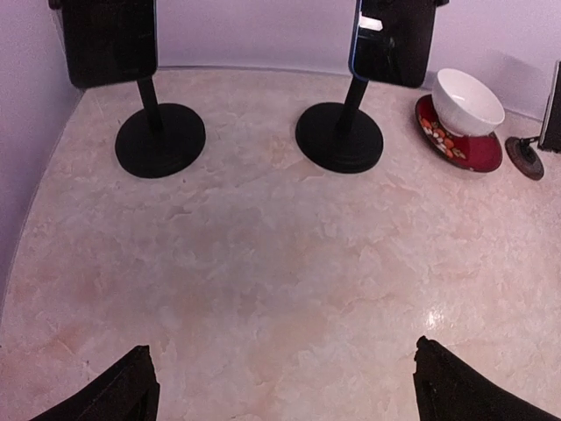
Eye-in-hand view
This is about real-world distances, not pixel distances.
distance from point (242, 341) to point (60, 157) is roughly 0.320 metres
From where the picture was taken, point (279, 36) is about 0.421 metres away.
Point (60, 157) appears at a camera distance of 0.327 metres.
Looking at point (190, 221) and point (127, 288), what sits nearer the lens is point (127, 288).
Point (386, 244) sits 0.313 metres from the camera.
